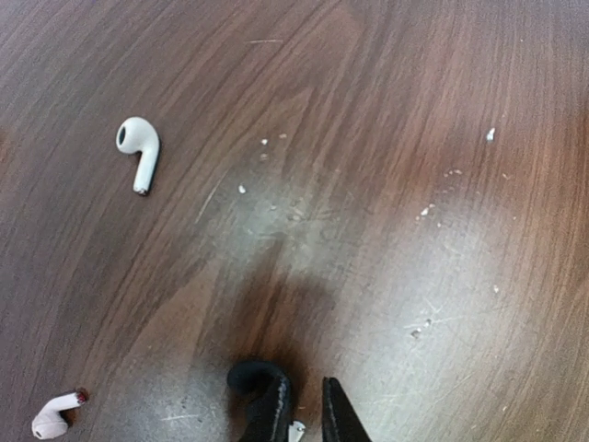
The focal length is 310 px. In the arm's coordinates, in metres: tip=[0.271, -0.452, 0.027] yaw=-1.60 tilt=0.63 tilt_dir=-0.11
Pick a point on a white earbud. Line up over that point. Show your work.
White earbud: pixel (135, 135)
Where the gripper would land: (303, 377)
Error right in the image: about -0.069 m
Error up in the image: about 0.091 m
Image right, in the arm's axes = (cos(yaw), sin(yaw)) = (cos(-1.60), sin(-1.60)) = (-0.029, -1.000)
Image up, in the arm's axes = (-sin(yaw), cos(yaw)) = (1.000, -0.029)
Move = error right * image right + error up * image up = -0.069 * (-0.029, -1.000) + 0.091 * (1.000, -0.029) = (0.093, 0.066) m
Goal = tip + move = (0.271, -0.452) + (0.093, 0.066) = (0.364, -0.386) m
Distance to move = sqrt(0.093^2 + 0.066^2) = 0.114 m
Already lined up (within 0.02 m)? 0.114 >= 0.02, so no
